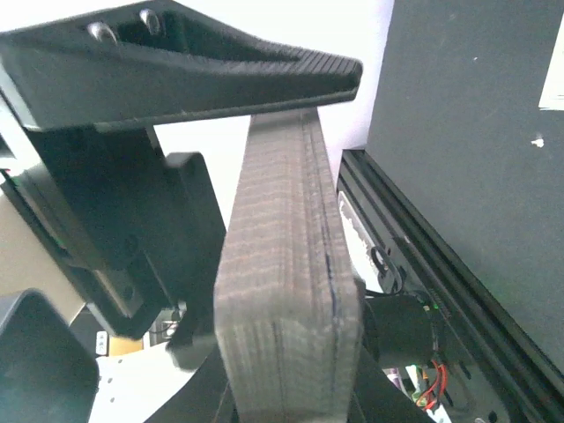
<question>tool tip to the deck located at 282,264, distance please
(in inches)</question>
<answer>The deck located at 282,264 is 2.2 inches away.</answer>
